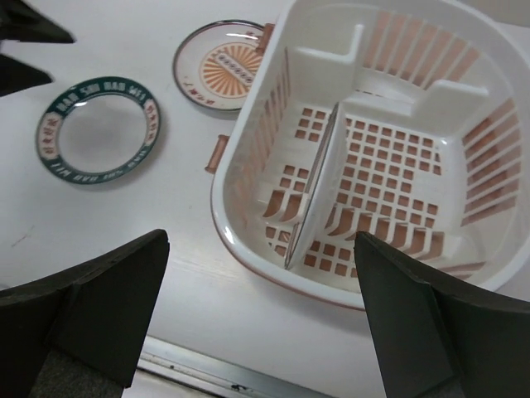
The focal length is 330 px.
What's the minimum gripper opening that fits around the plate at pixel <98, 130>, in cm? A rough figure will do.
Roughly 20 cm
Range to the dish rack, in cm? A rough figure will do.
Roughly 51 cm
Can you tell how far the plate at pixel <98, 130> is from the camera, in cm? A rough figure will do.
Roughly 53 cm
